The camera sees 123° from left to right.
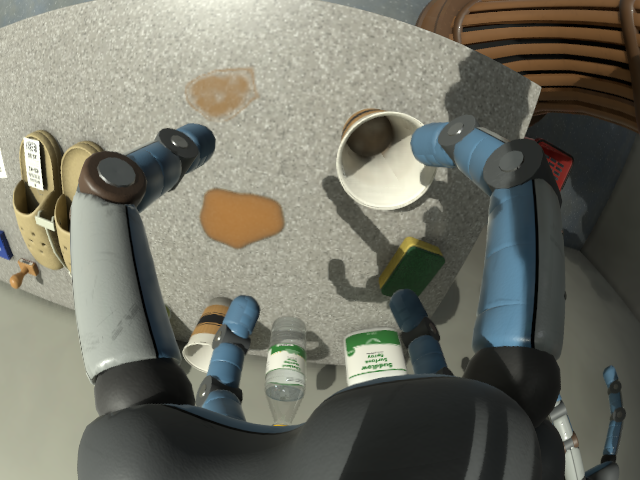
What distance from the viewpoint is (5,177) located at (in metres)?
0.33

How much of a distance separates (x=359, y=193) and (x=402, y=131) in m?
0.09

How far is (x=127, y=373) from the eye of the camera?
0.04m

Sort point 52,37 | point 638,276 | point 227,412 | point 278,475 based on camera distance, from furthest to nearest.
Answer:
point 638,276 > point 52,37 > point 227,412 > point 278,475

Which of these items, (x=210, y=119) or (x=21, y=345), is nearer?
(x=210, y=119)

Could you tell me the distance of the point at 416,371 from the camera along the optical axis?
0.16 m

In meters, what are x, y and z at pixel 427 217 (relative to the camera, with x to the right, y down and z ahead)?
(0.152, -0.032, 0.401)

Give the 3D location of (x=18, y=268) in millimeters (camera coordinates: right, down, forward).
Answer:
(-738, 70, 456)

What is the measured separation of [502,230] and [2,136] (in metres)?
0.68

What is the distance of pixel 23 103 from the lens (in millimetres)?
265

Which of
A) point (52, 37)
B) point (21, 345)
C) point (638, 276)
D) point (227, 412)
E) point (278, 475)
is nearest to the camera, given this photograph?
point (278, 475)

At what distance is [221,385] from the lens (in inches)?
5.91

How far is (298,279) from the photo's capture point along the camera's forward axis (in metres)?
0.46

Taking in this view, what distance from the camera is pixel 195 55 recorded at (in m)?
0.27

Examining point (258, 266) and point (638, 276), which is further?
point (638, 276)

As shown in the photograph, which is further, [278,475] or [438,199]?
[438,199]

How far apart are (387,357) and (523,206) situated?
461 mm

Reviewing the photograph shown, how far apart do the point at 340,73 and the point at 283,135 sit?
0.10 m

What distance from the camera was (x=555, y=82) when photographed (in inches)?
22.86

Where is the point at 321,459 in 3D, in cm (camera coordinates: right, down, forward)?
(0.0, 2.4, 2.6)

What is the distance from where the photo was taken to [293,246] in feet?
1.40

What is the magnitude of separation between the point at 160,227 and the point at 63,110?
24.4 cm

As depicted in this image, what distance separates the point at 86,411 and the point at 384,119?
68.7cm
